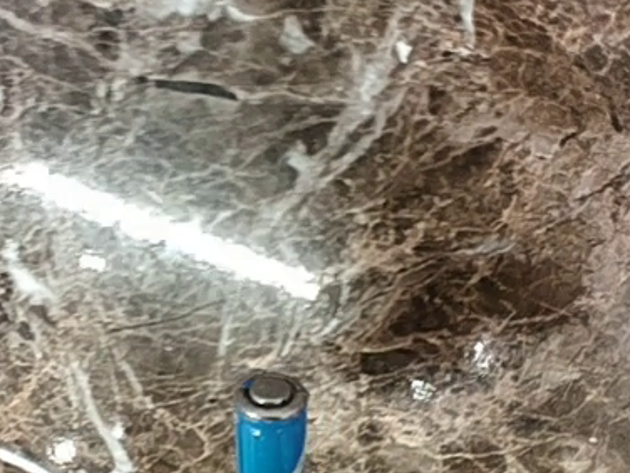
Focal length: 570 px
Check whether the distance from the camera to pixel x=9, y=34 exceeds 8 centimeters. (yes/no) Yes
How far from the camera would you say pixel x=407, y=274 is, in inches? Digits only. 4
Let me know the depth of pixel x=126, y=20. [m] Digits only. 0.10
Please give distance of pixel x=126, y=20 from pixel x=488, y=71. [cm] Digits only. 7
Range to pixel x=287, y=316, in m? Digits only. 0.12
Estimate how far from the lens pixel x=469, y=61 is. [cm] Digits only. 9
